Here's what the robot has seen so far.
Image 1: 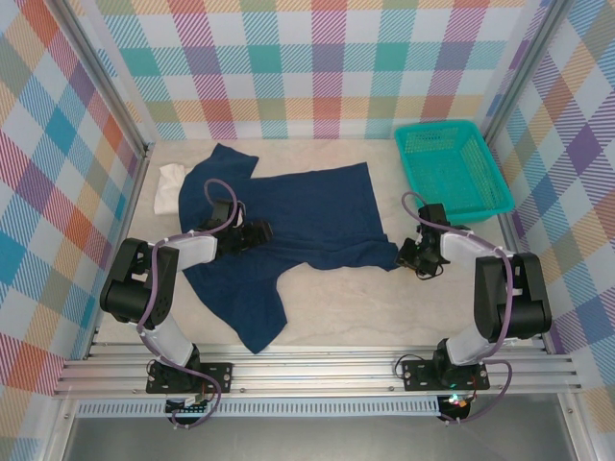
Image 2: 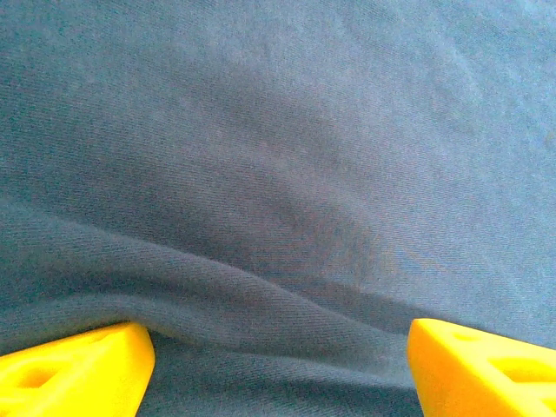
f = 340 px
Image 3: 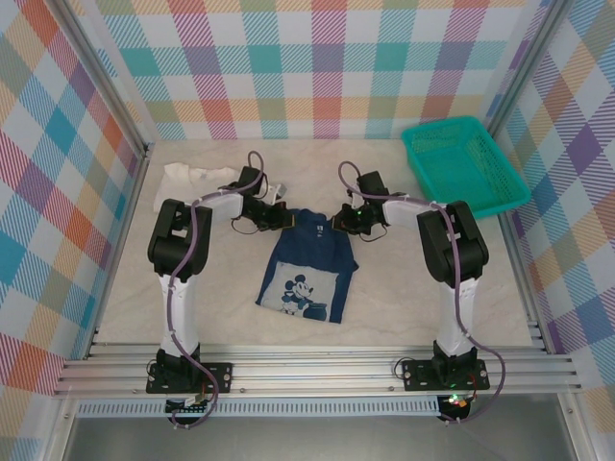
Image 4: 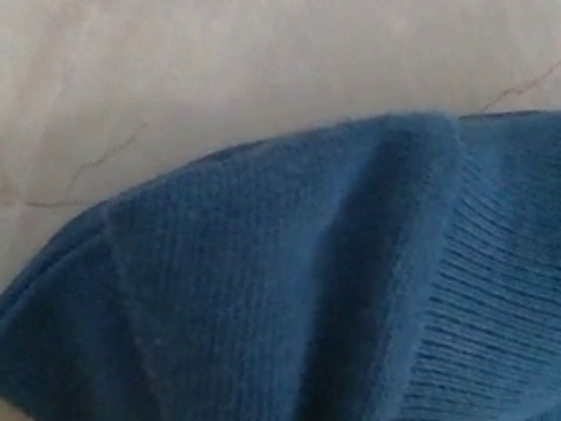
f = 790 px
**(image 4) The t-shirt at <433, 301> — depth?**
0.070 m

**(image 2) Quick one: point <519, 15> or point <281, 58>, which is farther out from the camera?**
Point <519, 15>

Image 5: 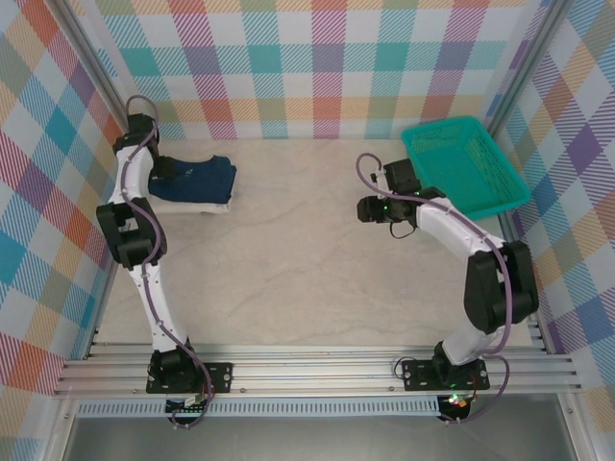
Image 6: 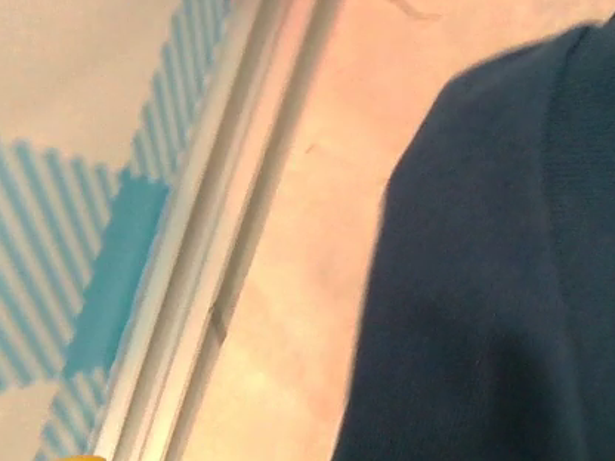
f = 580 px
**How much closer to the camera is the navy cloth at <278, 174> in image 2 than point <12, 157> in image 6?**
0.074 m

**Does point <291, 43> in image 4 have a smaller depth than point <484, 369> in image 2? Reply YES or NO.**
NO

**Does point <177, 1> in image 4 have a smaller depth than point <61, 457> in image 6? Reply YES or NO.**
YES

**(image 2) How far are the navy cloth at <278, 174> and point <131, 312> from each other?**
0.059 m

